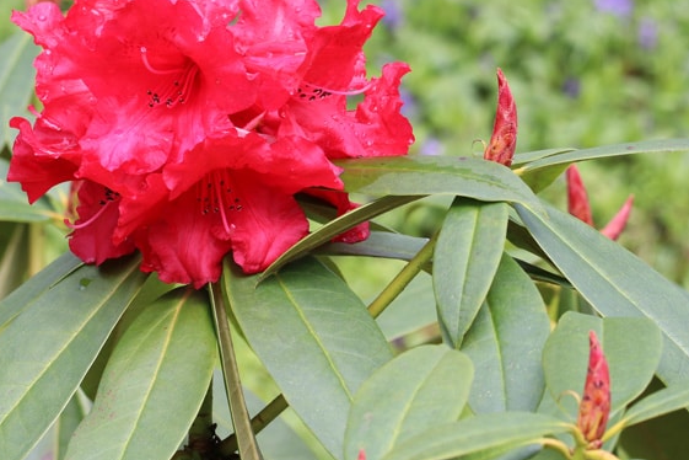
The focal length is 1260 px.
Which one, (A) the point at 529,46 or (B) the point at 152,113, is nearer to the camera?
(B) the point at 152,113

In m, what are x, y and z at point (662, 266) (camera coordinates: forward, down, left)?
(2.68, 0.08, -0.66)

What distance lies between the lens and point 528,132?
2.91 meters

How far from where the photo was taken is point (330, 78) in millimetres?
769

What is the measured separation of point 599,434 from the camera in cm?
63

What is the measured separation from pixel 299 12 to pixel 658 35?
8.57 ft

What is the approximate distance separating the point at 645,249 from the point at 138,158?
85.2 inches

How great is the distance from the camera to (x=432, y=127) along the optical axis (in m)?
2.96

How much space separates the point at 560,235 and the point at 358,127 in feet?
0.46

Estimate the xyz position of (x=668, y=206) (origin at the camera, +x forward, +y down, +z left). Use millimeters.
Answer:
(2791, -51, -703)

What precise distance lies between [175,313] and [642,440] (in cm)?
44

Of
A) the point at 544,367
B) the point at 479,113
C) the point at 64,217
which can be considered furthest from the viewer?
the point at 479,113

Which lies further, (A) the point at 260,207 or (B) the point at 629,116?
(B) the point at 629,116

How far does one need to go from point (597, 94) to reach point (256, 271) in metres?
2.37

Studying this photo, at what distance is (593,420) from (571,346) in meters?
0.07

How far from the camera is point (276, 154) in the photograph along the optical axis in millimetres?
714

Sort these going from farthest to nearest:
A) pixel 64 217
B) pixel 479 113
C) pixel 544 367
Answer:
pixel 479 113 → pixel 64 217 → pixel 544 367

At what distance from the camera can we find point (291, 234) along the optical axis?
75cm

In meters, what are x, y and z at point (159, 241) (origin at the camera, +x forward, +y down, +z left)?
(0.75, 0.01, 0.11)

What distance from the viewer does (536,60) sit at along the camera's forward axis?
311 cm

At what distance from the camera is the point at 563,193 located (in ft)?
7.32

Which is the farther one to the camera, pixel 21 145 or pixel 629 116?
pixel 629 116

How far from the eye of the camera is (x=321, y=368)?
0.70m
